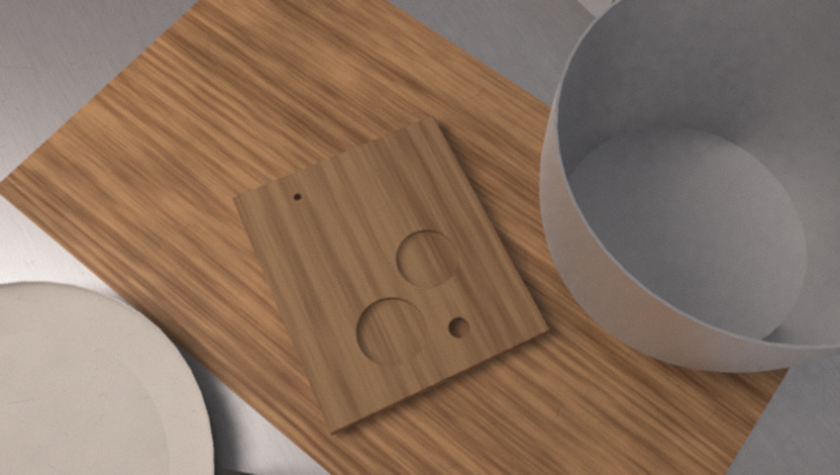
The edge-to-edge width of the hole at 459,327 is 13 mm.
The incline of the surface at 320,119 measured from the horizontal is 0 deg.
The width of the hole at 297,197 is 5 mm.
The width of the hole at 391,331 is 43 mm.
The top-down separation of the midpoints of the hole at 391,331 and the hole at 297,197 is 109 mm.
